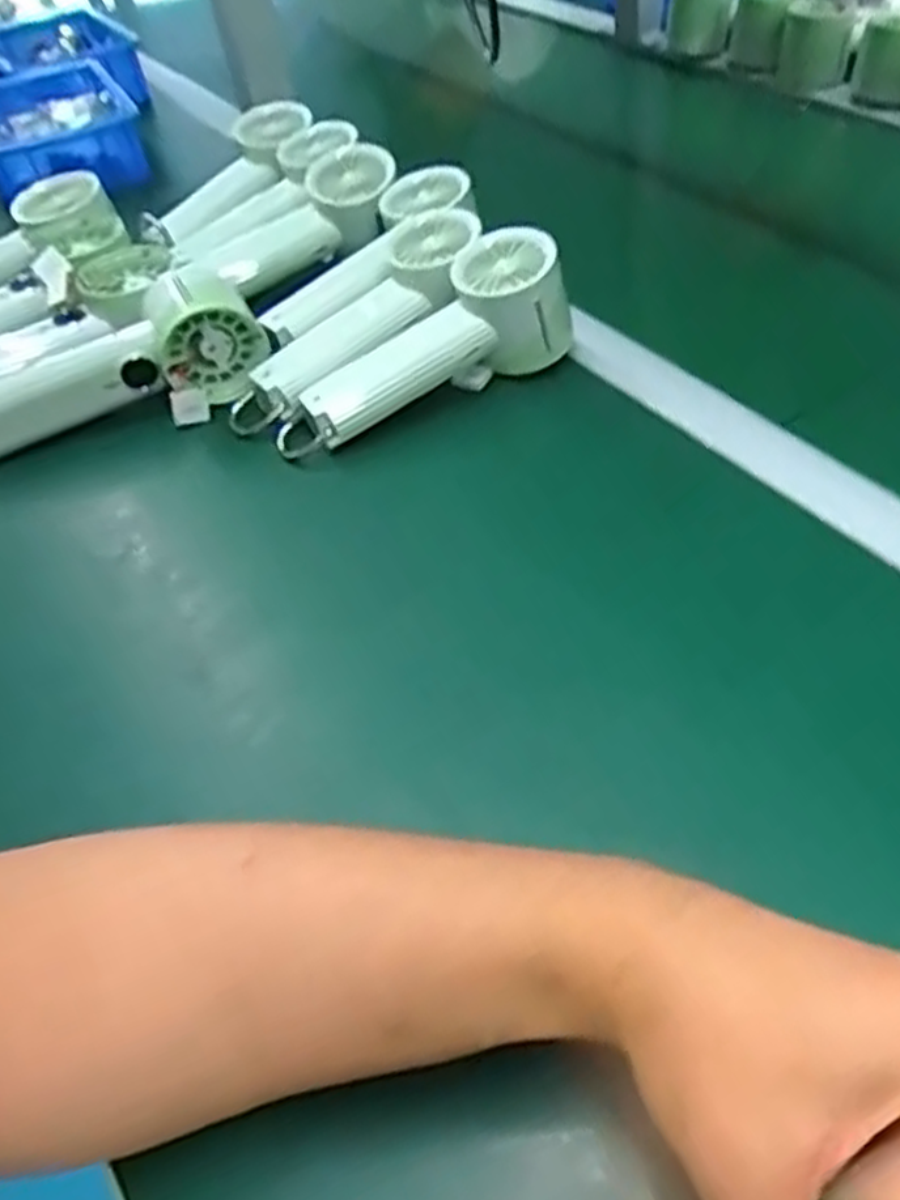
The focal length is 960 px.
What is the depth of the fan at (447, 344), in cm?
58.0
